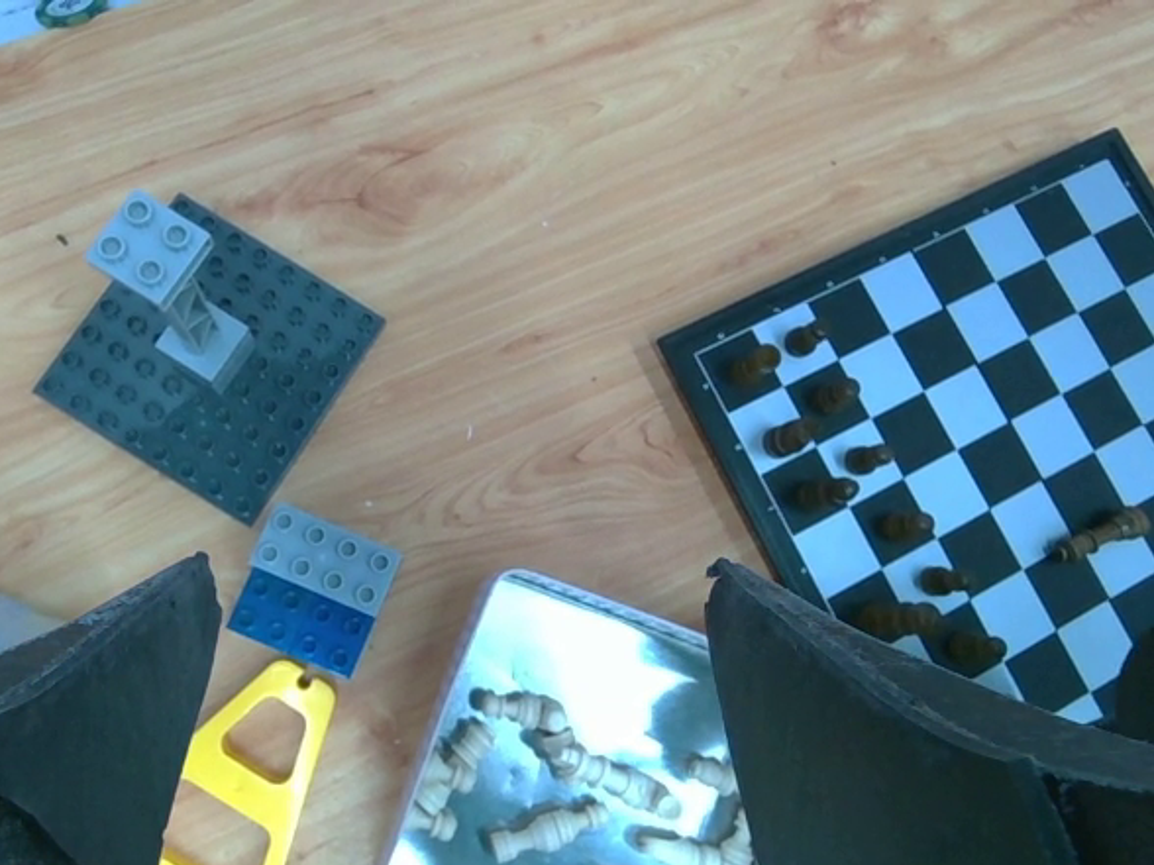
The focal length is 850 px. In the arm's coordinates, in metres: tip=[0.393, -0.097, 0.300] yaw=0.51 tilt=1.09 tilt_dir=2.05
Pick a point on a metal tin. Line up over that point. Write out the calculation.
Metal tin: at (568, 646)
Going straight down, the gripper lands at: (425, 626)
Gap right in the image: about 0.072 m
Gap up in the image: about -0.009 m
Image right, in the arm's axes = (cos(yaw), sin(yaw)) = (cos(0.51), sin(0.51)) = (0.873, 0.488)
Image up, in the arm's axes = (-sin(yaw), cos(yaw)) = (-0.488, 0.873)
Move = gap right * image right + gap up * image up = 0.072 * (0.873, 0.488) + (-0.009) * (-0.488, 0.873) = (0.067, 0.027) m
New position = tip + move = (0.393, -0.097) + (0.067, 0.027) = (0.460, -0.070) m
Distance to move = sqrt(0.067^2 + 0.027^2) = 0.072 m
Lined up before moving (within 0.02 m)? 0.072 >= 0.02, so no
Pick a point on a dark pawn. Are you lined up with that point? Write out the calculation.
Dark pawn: at (758, 363)
Going straight down, the gripper lands at: (425, 626)
Gap right in the image: about 0.159 m
Gap up in the image: about 0.127 m
Image right, in the arm's axes = (cos(yaw), sin(yaw)) = (cos(0.51), sin(0.51)) = (0.873, 0.488)
Image up, in the arm's axes = (-sin(yaw), cos(yaw)) = (-0.488, 0.873)
Move = gap right * image right + gap up * image up = 0.159 * (0.873, 0.488) + 0.127 * (-0.488, 0.873) = (0.077, 0.188) m
New position = tip + move = (0.393, -0.097) + (0.077, 0.188) = (0.470, 0.091) m
Distance to move = sqrt(0.077^2 + 0.188^2) = 0.203 m
Lined up (within 0.02 m)? 0.203 >= 0.02, so no
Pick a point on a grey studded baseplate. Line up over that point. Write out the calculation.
Grey studded baseplate: at (220, 440)
Going straight down, the gripper lands at: (425, 626)
Gap right in the image: about -0.104 m
Gap up in the image: about 0.090 m
Image right, in the arm's axes = (cos(yaw), sin(yaw)) = (cos(0.51), sin(0.51)) = (0.873, 0.488)
Image up, in the arm's axes = (-sin(yaw), cos(yaw)) = (-0.488, 0.873)
Move = gap right * image right + gap up * image up = -0.104 * (0.873, 0.488) + 0.090 * (-0.488, 0.873) = (-0.135, 0.028) m
New position = tip + move = (0.393, -0.097) + (-0.135, 0.028) = (0.258, -0.069) m
Distance to move = sqrt((-0.135)^2 + 0.028^2) = 0.138 m
Lined up before moving (within 0.02 m)? 0.138 >= 0.02, so no
